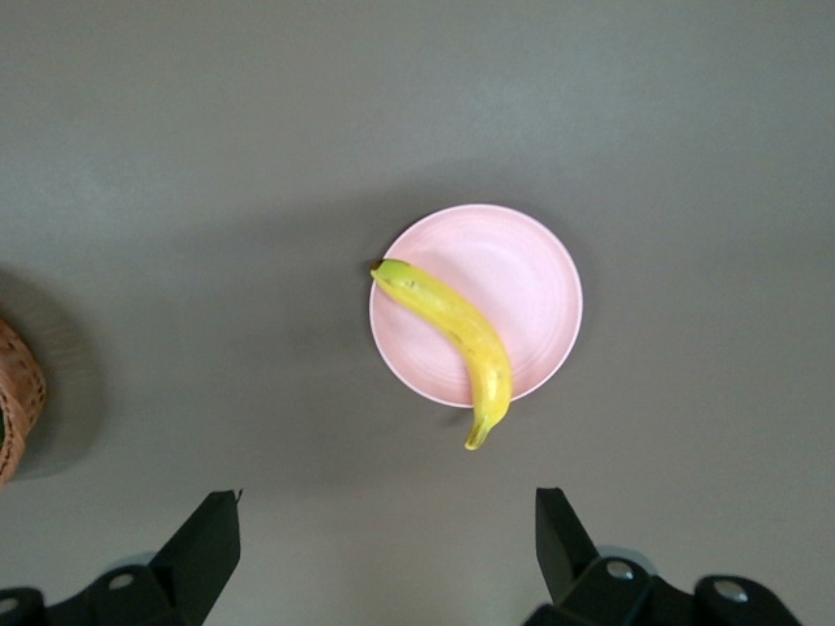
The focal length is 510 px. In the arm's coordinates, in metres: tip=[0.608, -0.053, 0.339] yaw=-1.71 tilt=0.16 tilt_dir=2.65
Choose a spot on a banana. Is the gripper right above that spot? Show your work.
Banana: pixel (415, 290)
Where the gripper would land: (423, 294)
Gap right in the picture ≈ -0.007 m
Gap up in the picture ≈ 0.004 m
Picture right, in the arm's axes = (cos(yaw), sin(yaw)) = (cos(-1.71), sin(-1.71)) = (-0.139, -0.990)
Picture up, in the arm's axes = (-sin(yaw), cos(yaw)) = (0.990, -0.139)
Move = gap right × picture right + gap up × picture up = -0.007 × (-0.139, -0.990) + 0.004 × (0.990, -0.139) = (0.005, 0.006) m
Target = tip + move = (0.608, -0.053) + (0.005, 0.006) = (0.613, -0.047) m
Length of the move = √(0.005² + 0.006²) = 0.008 m
Lined up (within 0.02 m)? 0.008 < 0.02, so yes
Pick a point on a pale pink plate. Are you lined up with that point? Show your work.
Pale pink plate: pixel (488, 251)
Where the gripper would land: (423, 294)
Gap right in the picture ≈ 0.060 m
Gap up in the picture ≈ 0.032 m
Picture right, in the arm's axes = (cos(yaw), sin(yaw)) = (cos(-1.71), sin(-1.71)) = (-0.139, -0.990)
Picture up, in the arm's axes = (-sin(yaw), cos(yaw)) = (0.990, -0.139)
Move = gap right × picture right + gap up × picture up = 0.060 × (-0.139, -0.990) + 0.032 × (0.990, -0.139) = (0.023, -0.064) m
Target = tip + move = (0.608, -0.053) + (0.023, -0.064) = (0.631, -0.117) m
Length of the move = √(0.023² + (-0.064)²) = 0.068 m
Lined up (within 0.02 m)? 0.068 ≥ 0.02, so no
